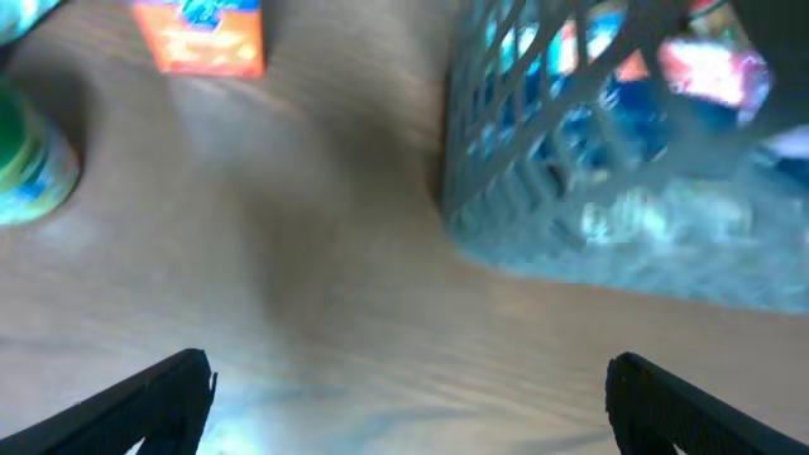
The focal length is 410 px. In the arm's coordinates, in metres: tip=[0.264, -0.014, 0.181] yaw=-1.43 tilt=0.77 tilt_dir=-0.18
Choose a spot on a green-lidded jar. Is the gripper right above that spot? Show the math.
Green-lidded jar: at (38, 156)
Where the gripper would land: (320, 352)
Gap right in the picture ~ -0.156 m
Gap up in the picture ~ 0.099 m
Picture right, in the arm's axes = (cos(yaw), sin(yaw)) = (cos(-1.43), sin(-1.43)) = (0.140, -0.990)
Picture up, in the arm's axes = (-sin(yaw), cos(yaw)) = (0.990, 0.140)
Move = gap right * picture right + gap up * picture up = -0.156 * (0.140, -0.990) + 0.099 * (0.990, 0.140) = (0.076, 0.168) m
New position = tip + move = (0.264, -0.014) + (0.076, 0.168) = (0.340, 0.154) m
Distance to move = sqrt(0.076**2 + 0.168**2) = 0.184 m
Lined up (within 0.02 m)? 0.184 >= 0.02, so no
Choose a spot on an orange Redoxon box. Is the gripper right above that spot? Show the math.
Orange Redoxon box: at (200, 32)
Where the gripper would land: (320, 352)
Gap right in the picture ~ -0.090 m
Gap up in the picture ~ 0.191 m
Picture right, in the arm's axes = (cos(yaw), sin(yaw)) = (cos(-1.43), sin(-1.43)) = (0.140, -0.990)
Picture up, in the arm's axes = (-sin(yaw), cos(yaw)) = (0.990, 0.140)
Move = gap right * picture right + gap up * picture up = -0.090 * (0.140, -0.990) + 0.191 * (0.990, 0.140) = (0.176, 0.116) m
New position = tip + move = (0.264, -0.014) + (0.176, 0.116) = (0.440, 0.102) m
Distance to move = sqrt(0.176**2 + 0.116**2) = 0.211 m
Lined up (within 0.02 m)? 0.211 >= 0.02, so no
